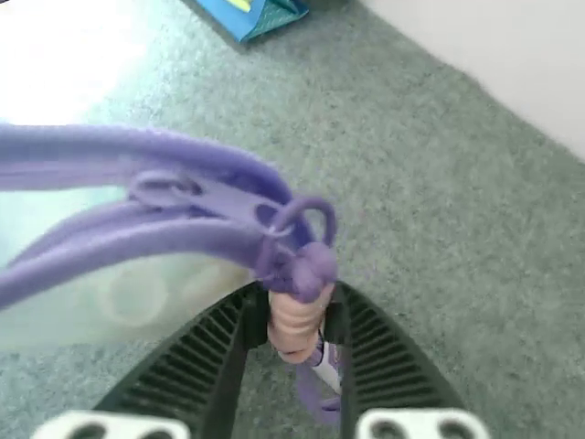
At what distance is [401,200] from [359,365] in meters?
0.253

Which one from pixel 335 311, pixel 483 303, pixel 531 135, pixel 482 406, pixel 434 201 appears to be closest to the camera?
pixel 335 311

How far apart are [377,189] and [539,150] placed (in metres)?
0.154

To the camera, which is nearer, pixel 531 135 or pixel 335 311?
pixel 335 311

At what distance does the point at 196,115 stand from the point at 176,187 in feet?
0.933

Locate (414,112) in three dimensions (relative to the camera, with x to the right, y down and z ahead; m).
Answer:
(0.102, -0.098, 0.375)

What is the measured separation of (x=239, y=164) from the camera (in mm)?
105

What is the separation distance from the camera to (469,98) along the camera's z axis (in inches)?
15.23

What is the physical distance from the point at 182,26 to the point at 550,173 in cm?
37.1

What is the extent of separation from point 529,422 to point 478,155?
0.207 m

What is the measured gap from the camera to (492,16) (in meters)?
0.352

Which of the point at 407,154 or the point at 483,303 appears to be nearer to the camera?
the point at 483,303

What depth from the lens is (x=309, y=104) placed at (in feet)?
1.229

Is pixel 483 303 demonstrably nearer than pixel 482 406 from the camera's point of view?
No

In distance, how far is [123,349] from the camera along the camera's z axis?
267 millimetres

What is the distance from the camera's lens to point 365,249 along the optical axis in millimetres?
309

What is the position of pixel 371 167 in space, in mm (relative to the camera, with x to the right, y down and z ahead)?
(58, -44, 344)

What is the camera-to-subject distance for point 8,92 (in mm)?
366

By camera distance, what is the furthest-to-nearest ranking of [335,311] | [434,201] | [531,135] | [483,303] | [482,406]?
[531,135] → [434,201] → [483,303] → [482,406] → [335,311]

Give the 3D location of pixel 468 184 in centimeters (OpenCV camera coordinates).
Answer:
(13.7, -2.9, 34.1)

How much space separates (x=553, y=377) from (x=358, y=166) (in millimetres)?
202

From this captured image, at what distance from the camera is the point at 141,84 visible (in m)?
0.377

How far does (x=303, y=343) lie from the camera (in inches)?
5.03
